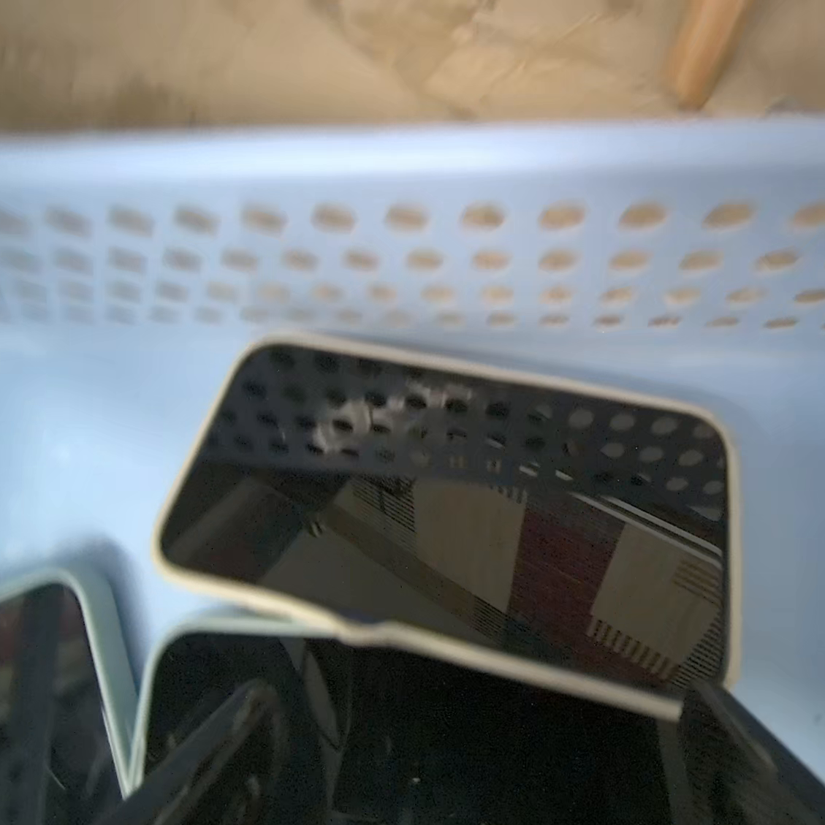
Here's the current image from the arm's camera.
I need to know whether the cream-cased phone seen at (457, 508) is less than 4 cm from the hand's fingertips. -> no
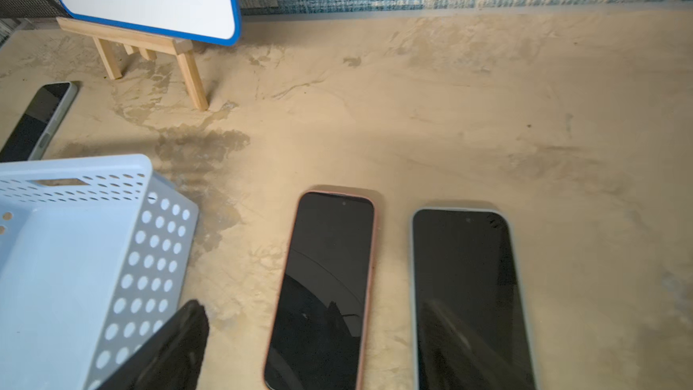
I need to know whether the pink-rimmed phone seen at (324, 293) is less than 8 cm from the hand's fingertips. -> no
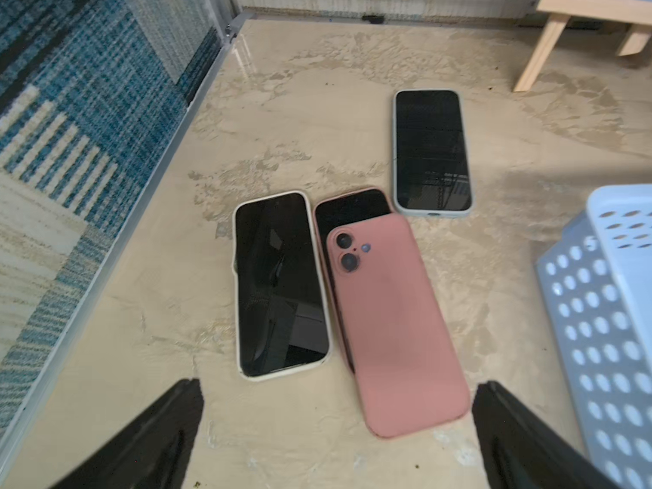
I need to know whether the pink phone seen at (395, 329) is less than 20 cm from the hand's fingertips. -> yes
